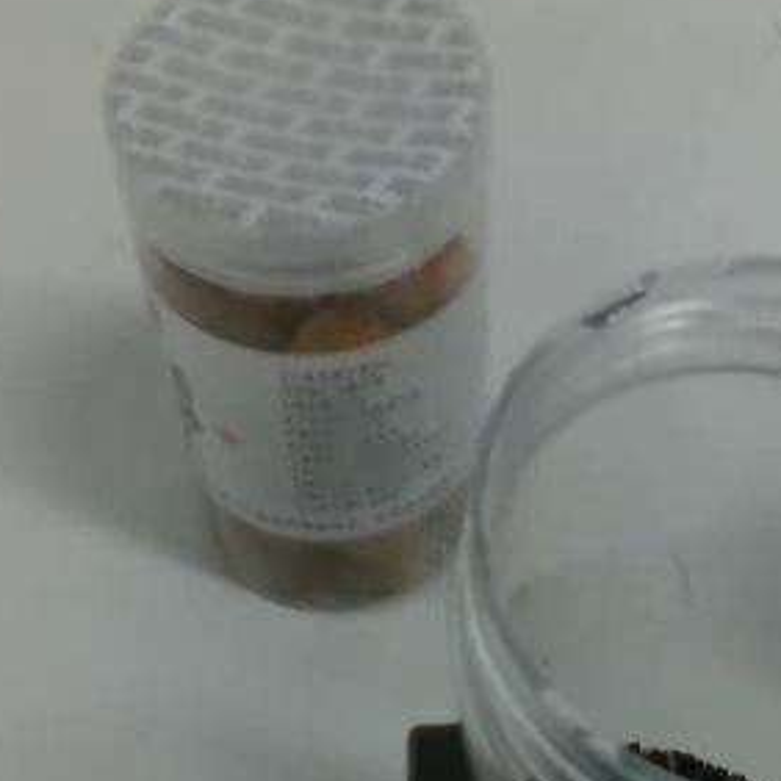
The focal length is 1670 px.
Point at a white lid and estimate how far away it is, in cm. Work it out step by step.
Pixel: (294, 106)
Opposite edges: (109, 127), (486, 127)
Size in the image = 486 − 109 = 377 px
Physical size ≈ 6.1 cm
Distance from the camera = focal length × physical size / size in the image = 1670 × 6.1 / 377 = 27.0 cm
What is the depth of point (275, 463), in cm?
31.8
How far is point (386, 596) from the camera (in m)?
0.364
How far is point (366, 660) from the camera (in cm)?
36.0
